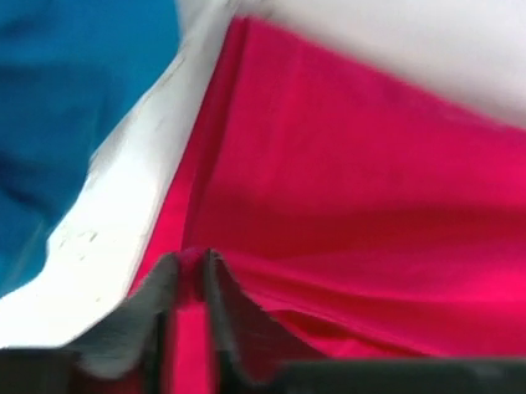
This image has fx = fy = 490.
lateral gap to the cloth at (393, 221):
Right: 9 cm.
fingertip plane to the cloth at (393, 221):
5 cm.
